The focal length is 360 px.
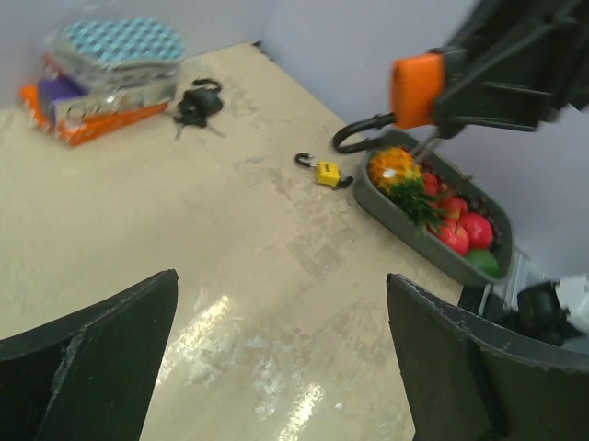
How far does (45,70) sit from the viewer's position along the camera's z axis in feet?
1.586

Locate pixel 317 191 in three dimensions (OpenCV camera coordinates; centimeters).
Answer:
(3.0, -5.8, 65.3)

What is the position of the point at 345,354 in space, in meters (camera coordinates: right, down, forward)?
(0.062, 0.180, 0.492)

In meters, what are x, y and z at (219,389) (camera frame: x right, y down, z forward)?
(-0.091, 0.186, 0.401)

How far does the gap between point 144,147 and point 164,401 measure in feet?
1.180

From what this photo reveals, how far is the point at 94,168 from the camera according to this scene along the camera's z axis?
488mm

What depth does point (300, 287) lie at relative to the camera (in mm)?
523

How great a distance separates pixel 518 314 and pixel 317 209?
1.223 ft

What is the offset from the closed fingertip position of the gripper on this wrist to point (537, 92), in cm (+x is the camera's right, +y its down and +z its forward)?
(15.8, -10.7, 7.6)

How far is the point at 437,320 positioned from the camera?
94 millimetres

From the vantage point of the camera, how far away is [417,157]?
2.491 ft

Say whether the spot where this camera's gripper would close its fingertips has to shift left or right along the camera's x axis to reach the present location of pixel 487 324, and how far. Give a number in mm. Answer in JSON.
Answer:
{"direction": "right", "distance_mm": 57}

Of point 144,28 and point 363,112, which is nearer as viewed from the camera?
point 144,28

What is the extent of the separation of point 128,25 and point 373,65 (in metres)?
0.502

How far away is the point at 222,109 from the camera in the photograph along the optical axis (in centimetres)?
66.7

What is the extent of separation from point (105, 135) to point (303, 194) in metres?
0.322

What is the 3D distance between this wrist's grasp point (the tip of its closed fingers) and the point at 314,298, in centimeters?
38.5

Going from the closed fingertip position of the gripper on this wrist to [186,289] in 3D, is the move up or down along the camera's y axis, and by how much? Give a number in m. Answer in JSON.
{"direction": "down", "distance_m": 0.059}

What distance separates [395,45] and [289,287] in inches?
21.91

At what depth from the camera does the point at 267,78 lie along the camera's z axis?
0.793 m

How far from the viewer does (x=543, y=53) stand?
0.217 m

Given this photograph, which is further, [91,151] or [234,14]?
[234,14]

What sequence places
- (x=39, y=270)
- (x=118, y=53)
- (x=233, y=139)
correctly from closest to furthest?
(x=39, y=270) < (x=118, y=53) < (x=233, y=139)

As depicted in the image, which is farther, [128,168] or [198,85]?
[198,85]

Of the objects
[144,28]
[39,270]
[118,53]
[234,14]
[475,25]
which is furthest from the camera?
[234,14]

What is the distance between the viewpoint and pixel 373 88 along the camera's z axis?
2.659 feet

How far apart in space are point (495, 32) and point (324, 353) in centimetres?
40.0
